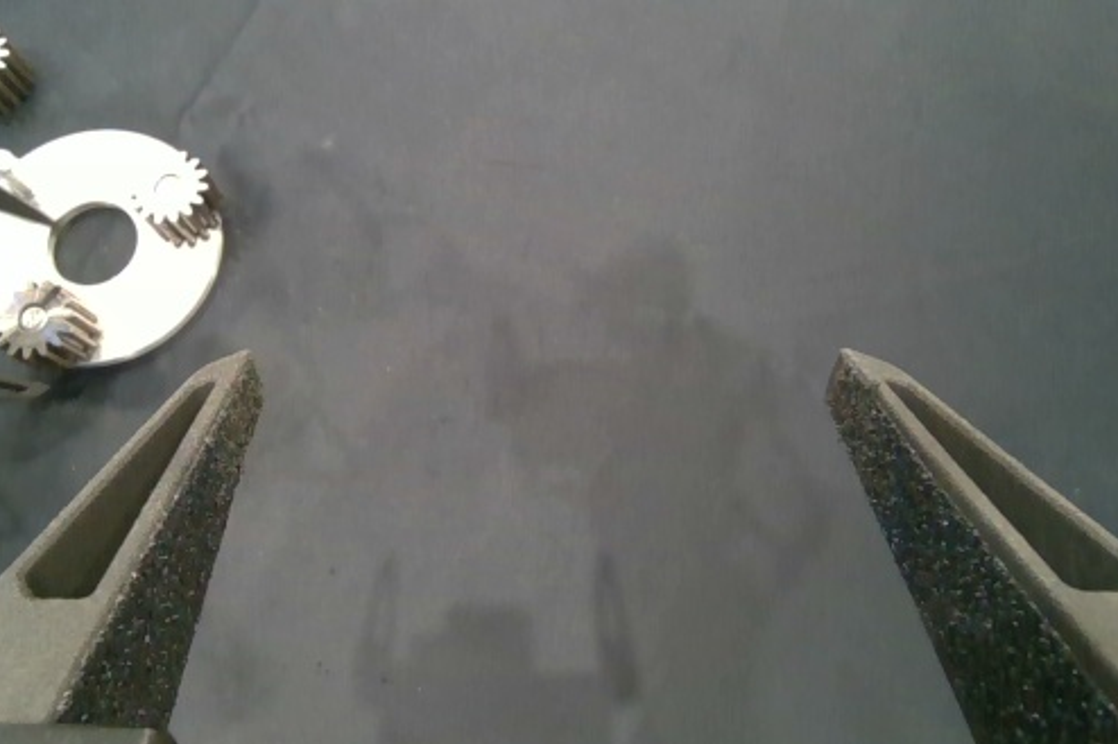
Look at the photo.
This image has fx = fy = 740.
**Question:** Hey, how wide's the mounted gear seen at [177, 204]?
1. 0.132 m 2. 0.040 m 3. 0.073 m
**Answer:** 2

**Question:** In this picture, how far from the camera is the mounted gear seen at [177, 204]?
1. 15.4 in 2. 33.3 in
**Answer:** 1

